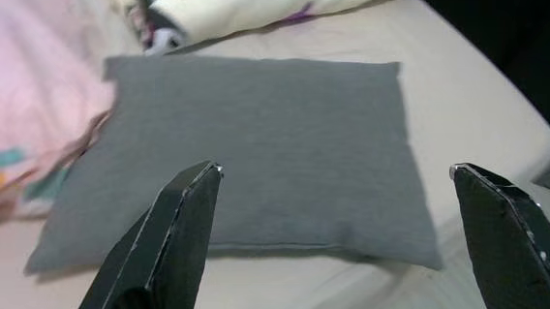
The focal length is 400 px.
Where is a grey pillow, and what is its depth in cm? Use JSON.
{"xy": [306, 135], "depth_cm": 42.9}
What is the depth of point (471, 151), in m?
0.620
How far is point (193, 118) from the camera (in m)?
0.420
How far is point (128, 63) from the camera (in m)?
0.494
